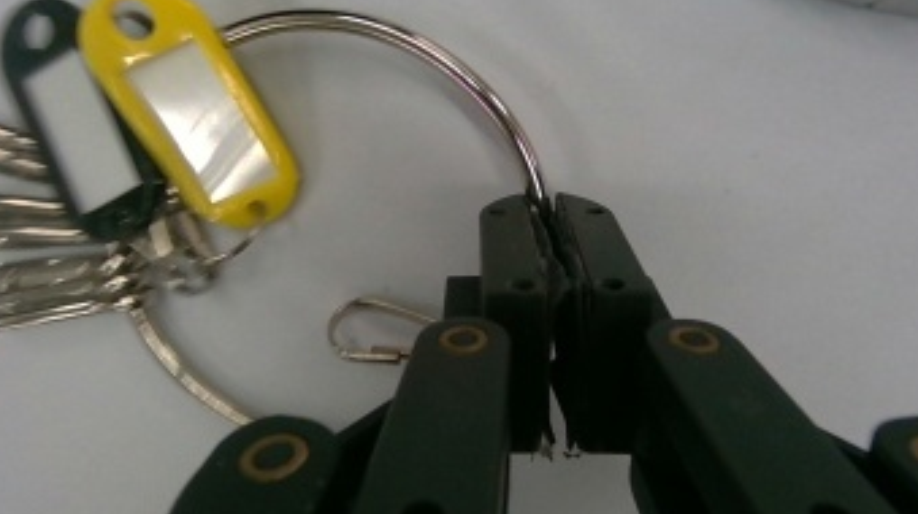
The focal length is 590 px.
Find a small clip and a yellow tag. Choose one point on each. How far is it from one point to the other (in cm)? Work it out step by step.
Small clip: pixel (383, 353), depth ~ 12.1 cm
Yellow tag: pixel (161, 60), depth ~ 10.4 cm
Gap in the image plane ~ 6.7 cm
Depth gap = 12.1 - 10.4 = 1.7 cm
Distance = sqrt(gap in the image plane**2 + depth gap**2) = sqrt(6.7**2 + 1.7**2) = 6.9 cm
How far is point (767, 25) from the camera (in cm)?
10.7
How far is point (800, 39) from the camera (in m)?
0.107
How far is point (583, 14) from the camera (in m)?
0.110
